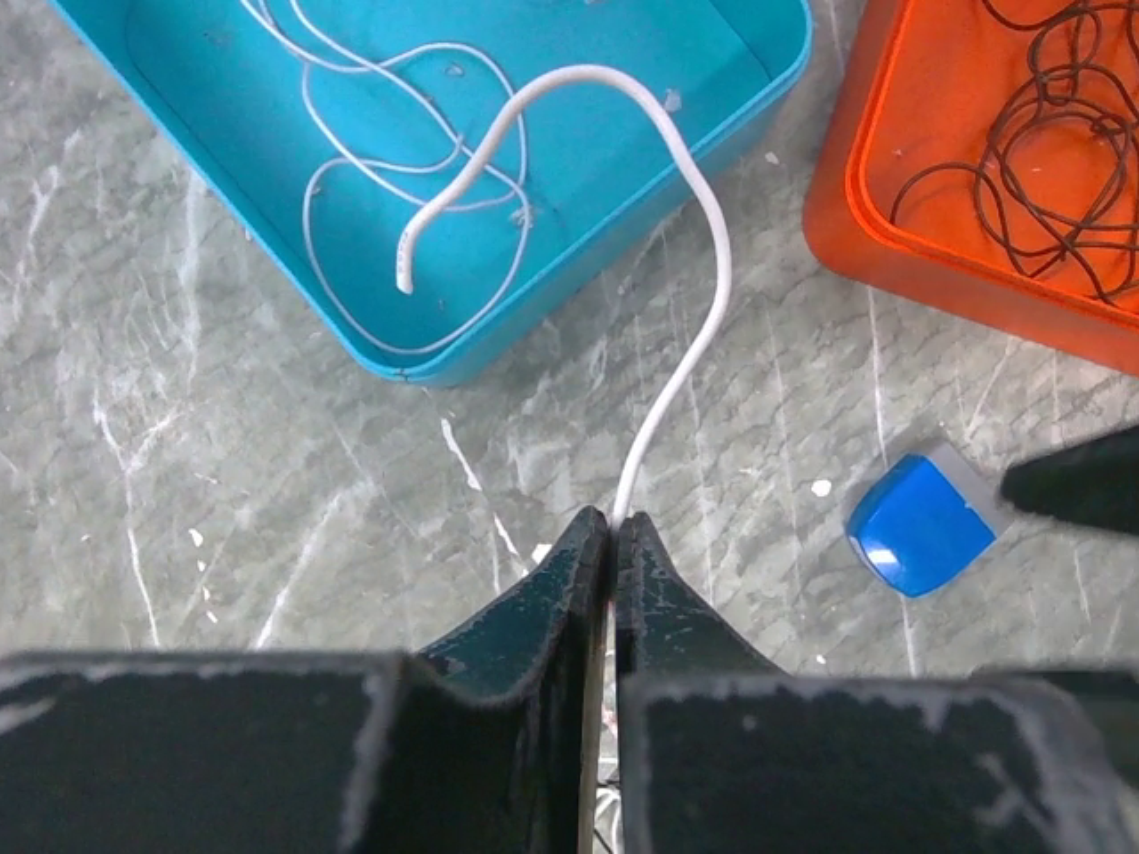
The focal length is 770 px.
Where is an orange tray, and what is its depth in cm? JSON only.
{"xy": [937, 72], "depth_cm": 30.3}
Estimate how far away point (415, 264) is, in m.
0.289
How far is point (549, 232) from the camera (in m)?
0.293
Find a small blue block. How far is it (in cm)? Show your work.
Position in the image: (926, 523)
Opposite edges: (873, 569), (976, 473)
Size in the image = sqrt((976 - 873)**2 + (569 - 473)**2) = 141 px
Real size ~ 5.3 cm
Depth = focal length * real size / size in the image = 770 * 5.3 / 141 = 28.9 cm
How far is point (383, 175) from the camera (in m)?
0.288
